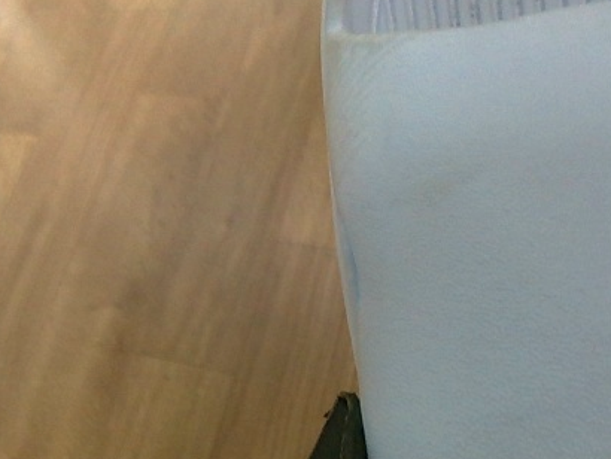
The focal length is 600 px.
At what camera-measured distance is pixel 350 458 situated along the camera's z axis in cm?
7.2

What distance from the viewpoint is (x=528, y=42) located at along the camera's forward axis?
0.09 meters

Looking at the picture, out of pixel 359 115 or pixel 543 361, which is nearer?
pixel 543 361

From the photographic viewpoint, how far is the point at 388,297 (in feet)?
0.26

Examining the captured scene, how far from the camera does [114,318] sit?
0.54 meters

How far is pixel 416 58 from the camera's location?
9.5 centimetres

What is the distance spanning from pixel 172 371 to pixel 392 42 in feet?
1.48

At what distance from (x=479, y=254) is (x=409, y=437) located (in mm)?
25

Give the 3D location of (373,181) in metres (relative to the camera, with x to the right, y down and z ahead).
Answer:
(0.010, -0.007, 0.087)

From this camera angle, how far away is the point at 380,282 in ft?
0.26

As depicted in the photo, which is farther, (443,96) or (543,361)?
(443,96)

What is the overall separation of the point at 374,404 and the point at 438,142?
0.04m

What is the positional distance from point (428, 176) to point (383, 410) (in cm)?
3.3

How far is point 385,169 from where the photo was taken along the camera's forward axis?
0.285 feet

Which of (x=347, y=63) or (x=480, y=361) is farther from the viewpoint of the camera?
(x=347, y=63)

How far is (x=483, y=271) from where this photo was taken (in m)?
0.08

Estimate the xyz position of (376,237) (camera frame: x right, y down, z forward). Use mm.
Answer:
(10, 1, 83)

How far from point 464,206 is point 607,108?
0.083 feet

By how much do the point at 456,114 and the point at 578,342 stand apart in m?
0.04

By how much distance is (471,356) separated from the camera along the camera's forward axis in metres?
0.07

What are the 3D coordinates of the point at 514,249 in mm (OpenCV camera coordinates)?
(27, 3, 76)
